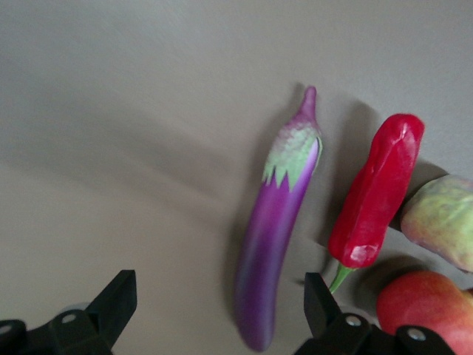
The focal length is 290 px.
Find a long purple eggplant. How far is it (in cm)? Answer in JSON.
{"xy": [293, 158], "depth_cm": 21.1}
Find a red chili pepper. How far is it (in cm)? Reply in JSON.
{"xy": [378, 188], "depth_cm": 21.7}
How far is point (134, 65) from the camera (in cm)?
22.5
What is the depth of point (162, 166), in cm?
25.0
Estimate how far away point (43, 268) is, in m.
0.29
